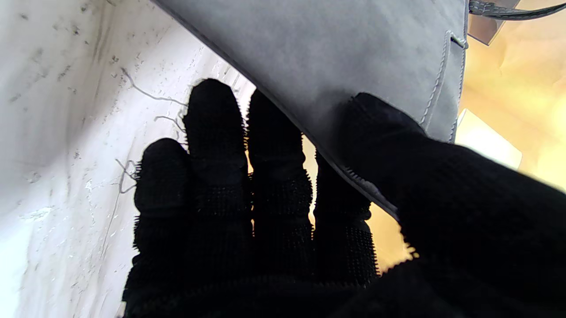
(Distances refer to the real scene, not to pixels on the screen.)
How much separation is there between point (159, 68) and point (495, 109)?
0.706 meters

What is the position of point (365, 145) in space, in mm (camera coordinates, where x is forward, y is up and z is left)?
(79, 5, -28)

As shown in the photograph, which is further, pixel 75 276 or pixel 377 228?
pixel 377 228

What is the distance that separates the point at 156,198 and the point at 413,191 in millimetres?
81

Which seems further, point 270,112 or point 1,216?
point 1,216

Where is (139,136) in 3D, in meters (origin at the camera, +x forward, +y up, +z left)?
(0.199, 0.019, 0.118)

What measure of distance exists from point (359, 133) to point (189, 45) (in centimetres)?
16.7

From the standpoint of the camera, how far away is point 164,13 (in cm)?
14.8

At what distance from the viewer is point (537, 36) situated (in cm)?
60.5

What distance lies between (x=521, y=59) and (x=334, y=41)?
0.779 m

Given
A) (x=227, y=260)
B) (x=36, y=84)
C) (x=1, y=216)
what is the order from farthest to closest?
(x=1, y=216), (x=36, y=84), (x=227, y=260)

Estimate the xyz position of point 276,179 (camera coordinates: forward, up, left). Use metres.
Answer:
(0.095, -0.008, 0.002)

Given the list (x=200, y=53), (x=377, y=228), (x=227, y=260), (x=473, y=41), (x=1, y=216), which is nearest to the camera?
(x=227, y=260)

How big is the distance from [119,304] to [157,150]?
0.505 m

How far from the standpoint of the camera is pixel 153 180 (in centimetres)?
8.6

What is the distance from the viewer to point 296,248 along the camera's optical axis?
90 mm

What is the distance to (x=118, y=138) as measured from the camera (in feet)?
0.578

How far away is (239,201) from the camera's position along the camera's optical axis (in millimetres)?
90

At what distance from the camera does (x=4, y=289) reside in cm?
15.8

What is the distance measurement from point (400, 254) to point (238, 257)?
52.9 centimetres

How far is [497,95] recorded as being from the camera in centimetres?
56.7

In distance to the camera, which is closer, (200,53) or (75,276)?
(200,53)

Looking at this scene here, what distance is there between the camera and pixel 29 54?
3.82 inches
